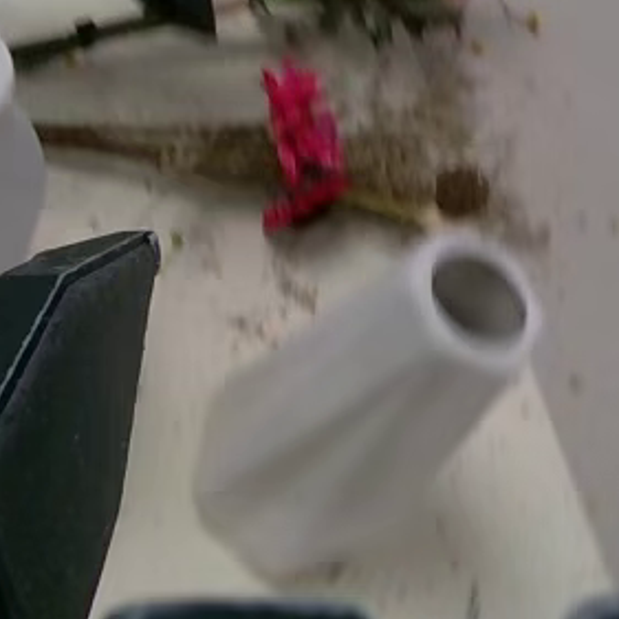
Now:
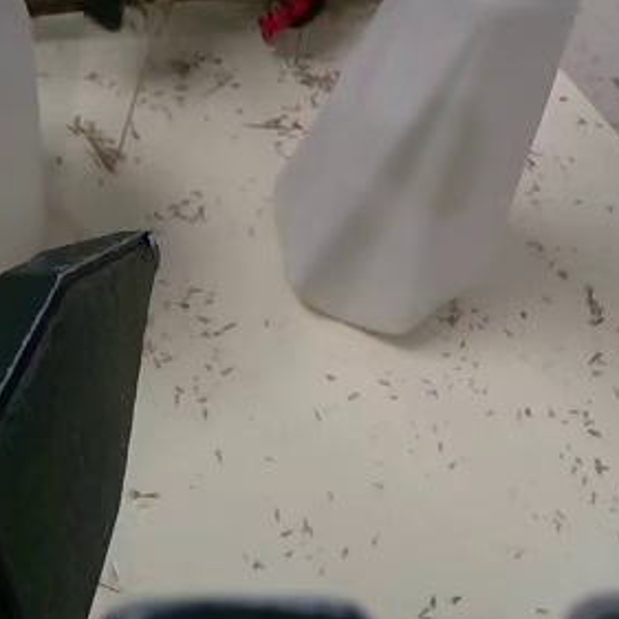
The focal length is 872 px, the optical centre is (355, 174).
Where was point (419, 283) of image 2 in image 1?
[315, 537]
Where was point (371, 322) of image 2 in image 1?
[258, 555]
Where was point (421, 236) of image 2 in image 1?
[329, 501]
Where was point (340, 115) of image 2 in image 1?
[293, 365]
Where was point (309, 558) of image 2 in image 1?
out of view
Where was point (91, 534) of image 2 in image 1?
on the gripper
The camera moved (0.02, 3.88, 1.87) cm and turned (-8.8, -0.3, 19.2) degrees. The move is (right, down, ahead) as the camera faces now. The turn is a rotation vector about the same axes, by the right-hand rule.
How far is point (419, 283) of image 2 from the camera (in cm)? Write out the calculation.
Match in image 1: (315, 537)
Lens distortion: small
Corrected for the turn = (315, 537) rotated by (8.8, 0.3, -19.2) degrees = (415, 383)
Parallax in y = 383 - 283 = 100 px
Pixels from centre = 383 - 174 = 209 px
Depth = (focal length · move down - pixels from centre · move ahead) / parallax = (872 · 3.88 - 209 · 1.87) / 100 = (3383.36 - 390.83) / 100 = 2992.53 / 100 = 29.9 cm
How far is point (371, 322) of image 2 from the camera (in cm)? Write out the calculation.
Match in image 1: (258, 555)
Lens distortion: small
Corrected for the turn = (258, 555) rotated by (8.8, 0.3, -19.2) degrees = (370, 416)
Parallax in y = 416 - 322 = 94 px
Pixels from centre = 416 - 174 = 242 px
Depth = (focal length · move down - pixels from centre · move ahead) / parallax = (872 · 3.88 - 242 · 1.87) / 94 = (3383.36 - 452.54) / 94 = 2930.82 / 94 = 31.2 cm
